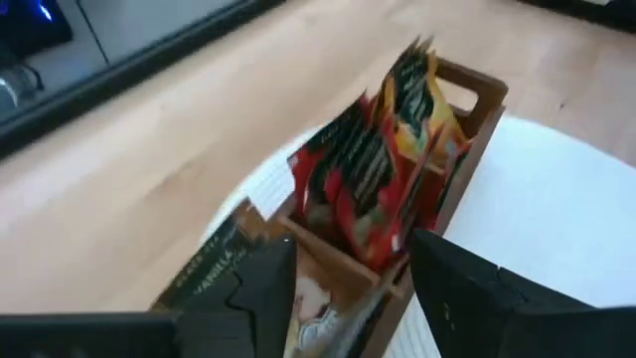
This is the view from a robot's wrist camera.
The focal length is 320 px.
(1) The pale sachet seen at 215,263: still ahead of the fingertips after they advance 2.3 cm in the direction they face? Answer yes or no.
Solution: No
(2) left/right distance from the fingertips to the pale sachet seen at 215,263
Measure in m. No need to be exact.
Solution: Left by 0.05 m
